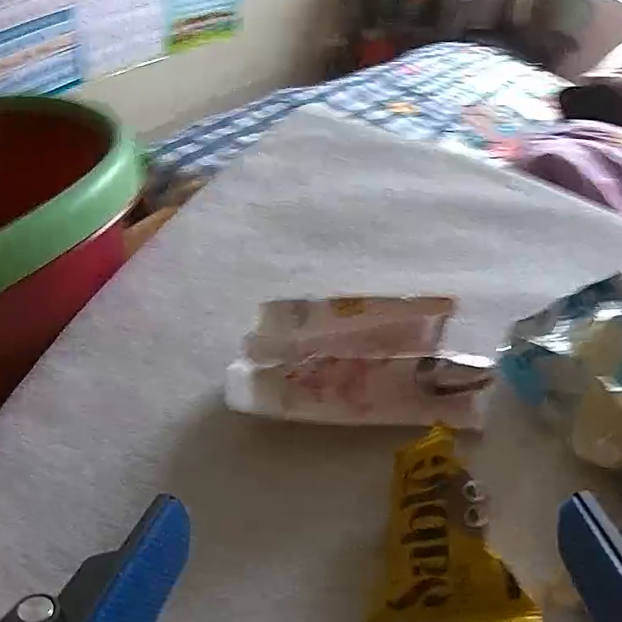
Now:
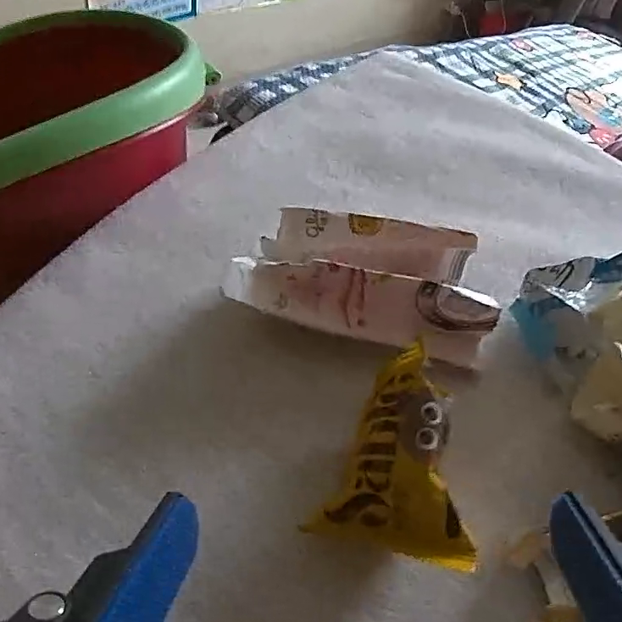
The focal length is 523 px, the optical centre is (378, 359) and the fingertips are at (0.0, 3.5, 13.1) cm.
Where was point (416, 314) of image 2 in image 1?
[414, 388]
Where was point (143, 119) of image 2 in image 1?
[92, 219]
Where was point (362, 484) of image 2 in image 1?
[420, 571]
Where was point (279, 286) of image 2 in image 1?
[279, 387]
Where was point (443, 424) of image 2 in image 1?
[485, 498]
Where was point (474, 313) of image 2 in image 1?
[468, 376]
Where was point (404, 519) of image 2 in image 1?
[466, 594]
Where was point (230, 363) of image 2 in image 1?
[248, 476]
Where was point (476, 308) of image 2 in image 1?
[470, 371]
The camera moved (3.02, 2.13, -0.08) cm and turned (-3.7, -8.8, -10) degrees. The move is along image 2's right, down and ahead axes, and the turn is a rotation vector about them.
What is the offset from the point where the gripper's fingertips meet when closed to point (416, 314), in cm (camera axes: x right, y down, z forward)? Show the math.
In image 1: (414, 388)
Lens distortion: small
Without the rotation = (414, 388) rotated by (3.7, 8.8, 10) degrees = (493, 368)
Parallax in x = 493 - 416 = 77 px
Pixels from centre = 493 - 378 = 115 px
Depth = (focal length × move right - pixels from centre × move ahead) / parallax = (523 × 3.02 - 115 × (-0.08)) / 77 = (1579.46 - (-9.2)) / 77 = 1588.66 / 77 = 20.6 cm
Right of the camera = (x - centre x) × depth / focal length = (416 - 378) × 20.6 / 523 = 1.5 cm
Down from the camera = (y - centre y) × depth / focal length = (314 - 359) × 20.6 / 523 = -1.8 cm
Offset = (right, down, depth) - fingertips = (1.5, -1.8, 20.6) - (0.0, 3.5, 13.1) = (1.5, -5.3, 7.5) cm
If I closed now, would that point be between the fingertips? no
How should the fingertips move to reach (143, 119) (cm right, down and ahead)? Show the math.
In image 1: (92, 219)
Lens distortion: too large to triangulate
Depth by eye ≈ 20.2 cm
Right of the camera ≈ -10.7 cm
Down from the camera ≈ -10.9 cm
Offset = (right, down, depth) - fingertips = (-10.7, -10.9, 20.2) - (0.0, 3.5, 13.1) = (-10.7, -14.4, 7.1) cm
If I closed now, would that point be between the fingertips? no
